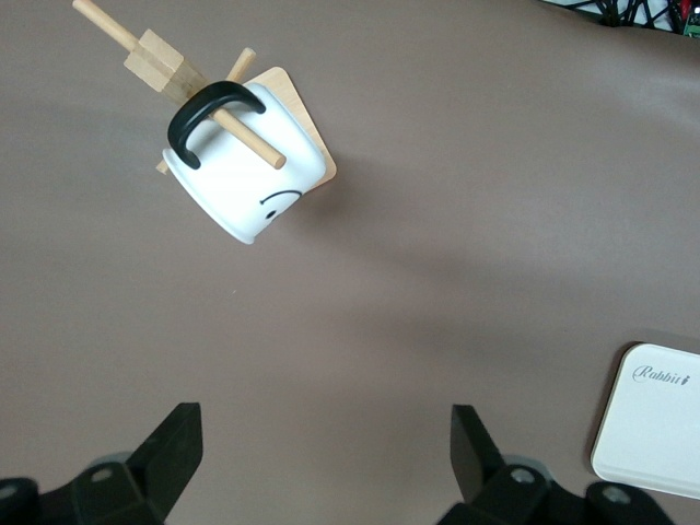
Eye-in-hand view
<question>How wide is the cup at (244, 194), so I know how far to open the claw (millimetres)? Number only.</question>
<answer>96</answer>
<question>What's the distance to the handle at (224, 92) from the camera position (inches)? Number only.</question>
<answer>10.1</answer>
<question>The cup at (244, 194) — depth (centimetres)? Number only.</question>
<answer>29.1</answer>
